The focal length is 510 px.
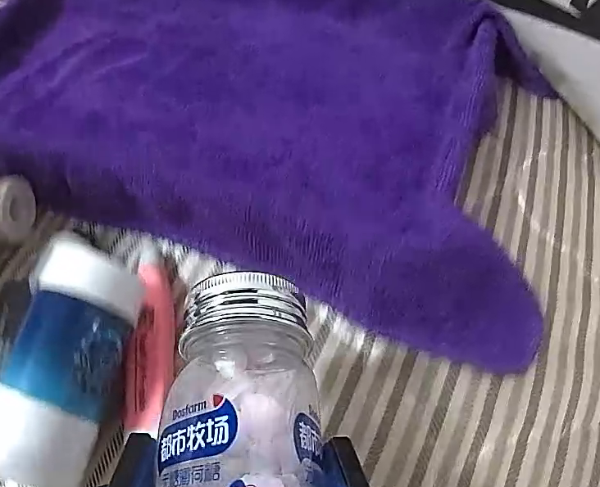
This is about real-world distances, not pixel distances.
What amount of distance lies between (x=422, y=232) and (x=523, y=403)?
7.0 cm

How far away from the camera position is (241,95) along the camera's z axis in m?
0.25

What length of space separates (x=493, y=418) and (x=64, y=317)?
0.14 meters

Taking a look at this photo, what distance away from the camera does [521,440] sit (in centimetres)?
14.9

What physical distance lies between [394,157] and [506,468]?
0.454 feet

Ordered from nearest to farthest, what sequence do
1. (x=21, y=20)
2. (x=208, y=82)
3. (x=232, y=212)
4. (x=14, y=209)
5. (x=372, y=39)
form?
(x=232, y=212), (x=14, y=209), (x=208, y=82), (x=372, y=39), (x=21, y=20)

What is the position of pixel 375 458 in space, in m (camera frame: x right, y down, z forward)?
(0.025, 0.067, 0.147)

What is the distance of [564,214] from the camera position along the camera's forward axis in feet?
0.69

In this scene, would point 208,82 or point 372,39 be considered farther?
point 372,39

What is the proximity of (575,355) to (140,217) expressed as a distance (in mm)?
177

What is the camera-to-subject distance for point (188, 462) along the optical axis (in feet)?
0.29

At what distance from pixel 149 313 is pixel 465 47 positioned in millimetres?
216

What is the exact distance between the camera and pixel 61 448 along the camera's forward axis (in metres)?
0.12

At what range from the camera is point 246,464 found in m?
0.08

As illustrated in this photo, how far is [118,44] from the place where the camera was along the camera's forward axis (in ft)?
0.97

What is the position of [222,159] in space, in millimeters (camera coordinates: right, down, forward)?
(-34, -39, 224)

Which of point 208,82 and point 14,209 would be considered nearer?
point 14,209

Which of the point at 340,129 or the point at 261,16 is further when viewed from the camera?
the point at 261,16

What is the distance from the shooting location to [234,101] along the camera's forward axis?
25.1cm

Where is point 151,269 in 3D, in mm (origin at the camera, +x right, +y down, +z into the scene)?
(-55, 9, 181)

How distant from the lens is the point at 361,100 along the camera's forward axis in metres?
0.25

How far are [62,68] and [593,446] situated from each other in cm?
34.1

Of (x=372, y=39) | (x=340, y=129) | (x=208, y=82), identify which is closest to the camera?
(x=340, y=129)
